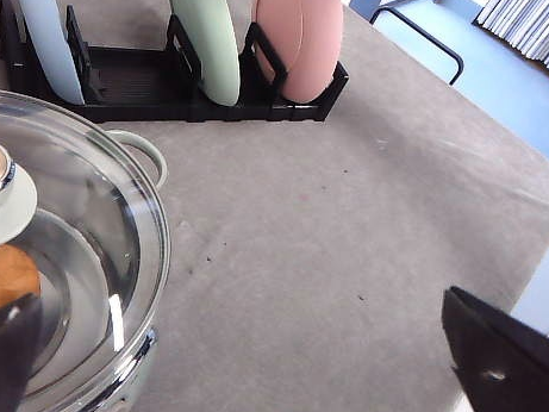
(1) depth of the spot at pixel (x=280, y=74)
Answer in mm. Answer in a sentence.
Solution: The depth is 668mm.
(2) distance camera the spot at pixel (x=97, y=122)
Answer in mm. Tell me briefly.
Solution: Close to 597mm.
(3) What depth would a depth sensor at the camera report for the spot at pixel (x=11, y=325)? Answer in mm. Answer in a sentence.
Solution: It's 105mm away.
